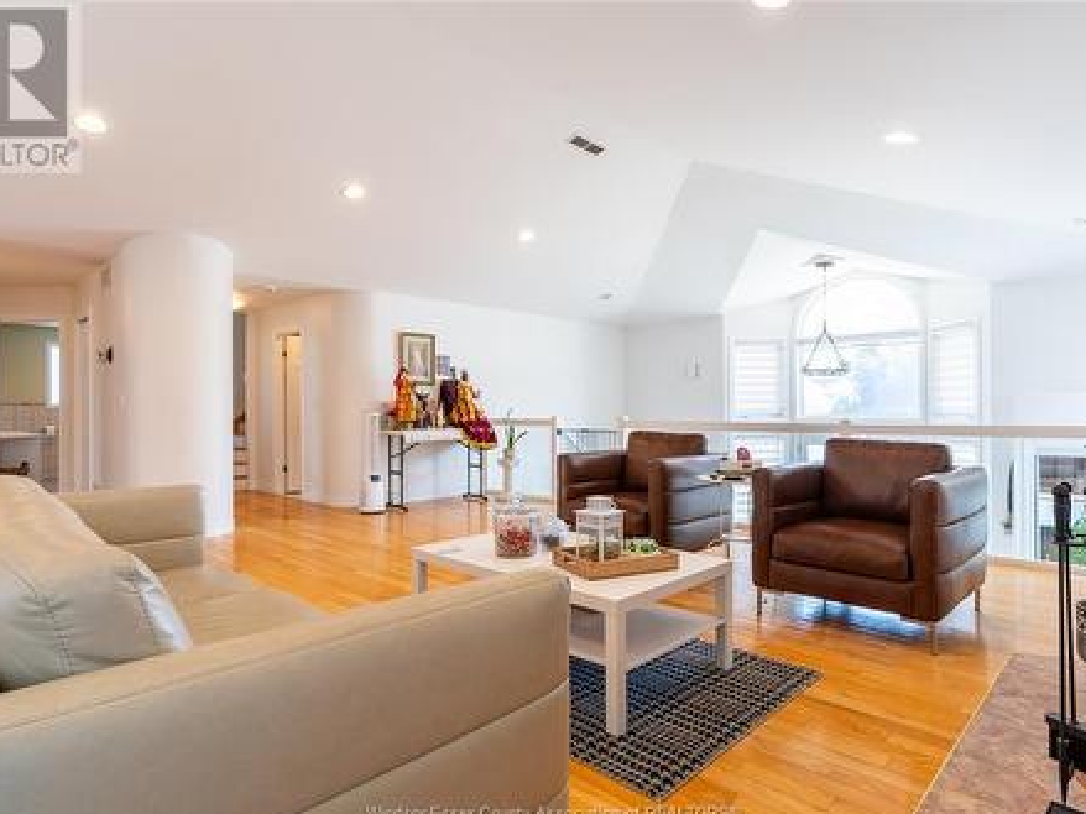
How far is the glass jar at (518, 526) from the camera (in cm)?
260.4
